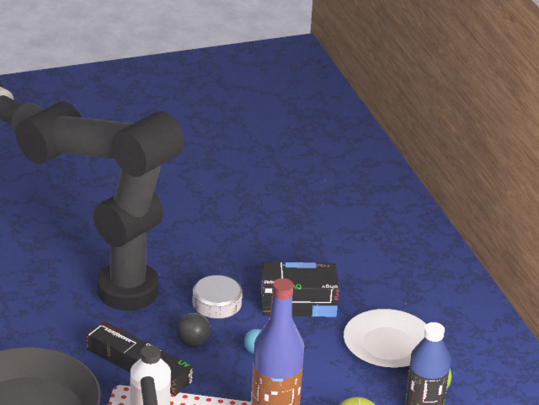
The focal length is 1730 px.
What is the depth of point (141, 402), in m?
2.70
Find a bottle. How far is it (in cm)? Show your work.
Position in the image: (152, 369)
Endpoints: (130, 375), (169, 375)
Apparent size = 169 - 130 = 39 px
True size ~ 6.0 cm
Distance = focal length * true size / apparent size = 1730 * 6.0 / 39 = 266.2 cm
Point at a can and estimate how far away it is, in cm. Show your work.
Position in the image: (217, 297)
Endpoints: (193, 297), (241, 297)
Apparent size = 241 - 193 = 48 px
True size ~ 8.2 cm
Distance = focal length * true size / apparent size = 1730 * 8.2 / 48 = 295.5 cm
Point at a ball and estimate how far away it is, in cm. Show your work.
Position in the image: (194, 329)
Endpoints: (177, 329), (210, 329)
Apparent size = 210 - 177 = 33 px
True size ~ 5.5 cm
Distance = focal length * true size / apparent size = 1730 * 5.5 / 33 = 288.3 cm
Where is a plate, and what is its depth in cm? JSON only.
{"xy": [384, 337], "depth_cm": 293.9}
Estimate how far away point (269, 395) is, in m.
2.63
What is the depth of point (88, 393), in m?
2.76
